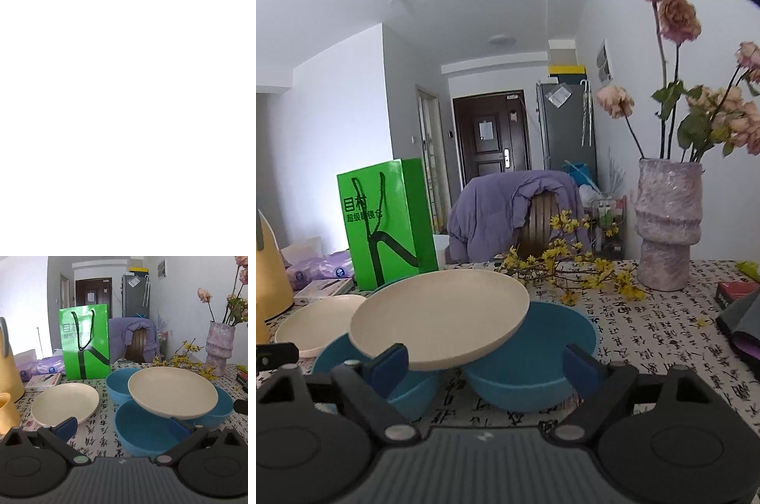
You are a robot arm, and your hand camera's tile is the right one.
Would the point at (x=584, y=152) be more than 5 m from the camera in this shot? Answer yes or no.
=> No.
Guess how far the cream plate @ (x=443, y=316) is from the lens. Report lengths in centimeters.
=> Approximately 32 cm.
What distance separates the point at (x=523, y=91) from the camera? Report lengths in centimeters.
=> Approximately 424 cm.
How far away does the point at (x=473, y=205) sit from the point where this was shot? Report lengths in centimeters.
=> Approximately 119 cm.
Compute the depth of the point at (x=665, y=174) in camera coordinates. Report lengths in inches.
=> Approximately 17 in.
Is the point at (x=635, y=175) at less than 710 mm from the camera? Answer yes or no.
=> No.
